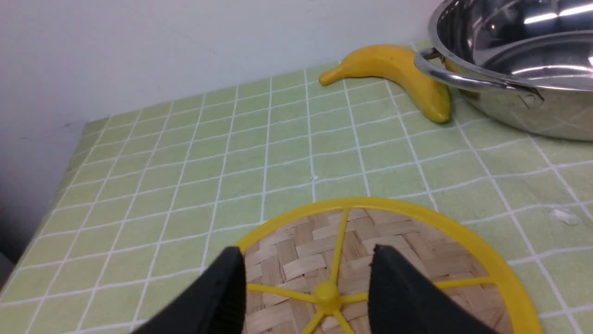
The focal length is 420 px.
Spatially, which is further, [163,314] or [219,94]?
[219,94]

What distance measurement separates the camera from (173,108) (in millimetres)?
567

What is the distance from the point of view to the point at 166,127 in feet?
1.731

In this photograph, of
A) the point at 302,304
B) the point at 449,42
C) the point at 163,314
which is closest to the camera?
the point at 163,314

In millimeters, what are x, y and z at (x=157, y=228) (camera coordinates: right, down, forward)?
(-128, 51, 383)

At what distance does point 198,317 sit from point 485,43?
473 mm

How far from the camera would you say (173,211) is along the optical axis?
0.396 m

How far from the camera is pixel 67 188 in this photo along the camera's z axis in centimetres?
47.5

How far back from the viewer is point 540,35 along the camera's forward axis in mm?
452

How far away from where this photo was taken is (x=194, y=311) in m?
0.082

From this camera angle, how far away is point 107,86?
0.566 m

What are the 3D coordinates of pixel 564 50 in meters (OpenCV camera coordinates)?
(0.273, -0.125, 0.431)

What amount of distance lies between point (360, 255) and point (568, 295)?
0.400 feet

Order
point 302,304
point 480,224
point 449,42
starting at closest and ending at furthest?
point 302,304
point 480,224
point 449,42

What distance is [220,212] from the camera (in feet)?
1.243

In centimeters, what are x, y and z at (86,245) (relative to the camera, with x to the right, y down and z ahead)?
(-19.5, 6.8, 38.8)

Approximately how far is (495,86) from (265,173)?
8.35 inches

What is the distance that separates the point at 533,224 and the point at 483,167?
0.067m

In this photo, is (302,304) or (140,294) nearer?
(302,304)

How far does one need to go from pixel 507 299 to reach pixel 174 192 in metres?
0.306

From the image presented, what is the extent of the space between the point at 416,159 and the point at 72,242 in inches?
12.88

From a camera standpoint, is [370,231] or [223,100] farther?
[223,100]

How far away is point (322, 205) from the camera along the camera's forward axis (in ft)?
1.085
